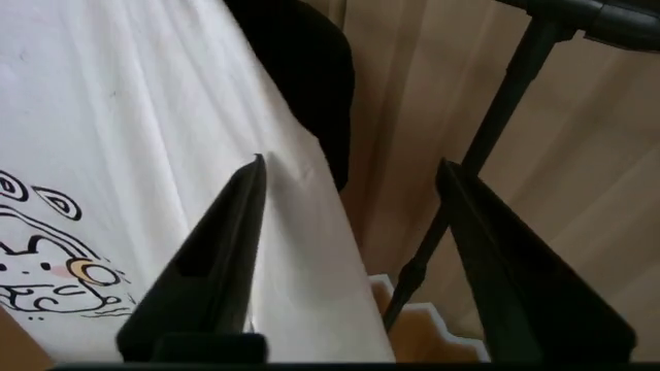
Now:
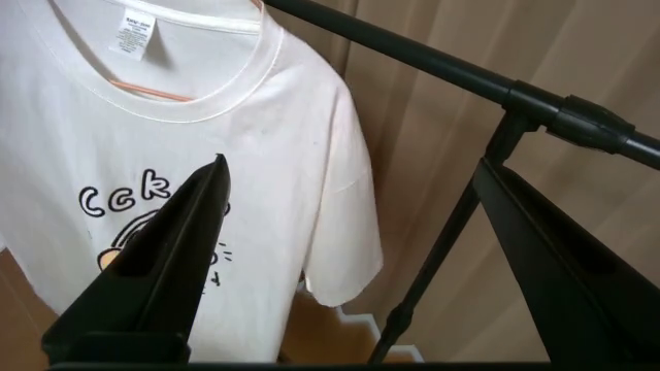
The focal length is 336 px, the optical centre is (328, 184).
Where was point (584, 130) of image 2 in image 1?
[637, 26]
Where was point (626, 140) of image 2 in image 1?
out of view
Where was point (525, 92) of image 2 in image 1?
out of view
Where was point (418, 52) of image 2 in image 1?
out of view
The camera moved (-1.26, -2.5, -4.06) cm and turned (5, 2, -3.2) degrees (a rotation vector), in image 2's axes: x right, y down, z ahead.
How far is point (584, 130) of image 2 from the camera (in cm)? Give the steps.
Match in image 1: (637, 26)
Lens distortion: small
With the camera's turn undone = (637, 26) rotated by (-5, -2, 3.2) degrees = (613, 80)
Parallax in y = 80 - 130 = -50 px
Pixels from centre = 80 - 184 = -104 px
Depth = (focal length × move down - pixels from centre × move ahead) / parallax = (336 × (-2.5) - (-104) × (-4.06)) / (-50) = (-840 - 422.24) / (-50) = -1262.24 / (-50) = 25.2 cm
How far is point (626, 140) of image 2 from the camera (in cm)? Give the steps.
Match in image 1: out of view, so can't triangulate
Depth by eye ≈ 24.1 cm
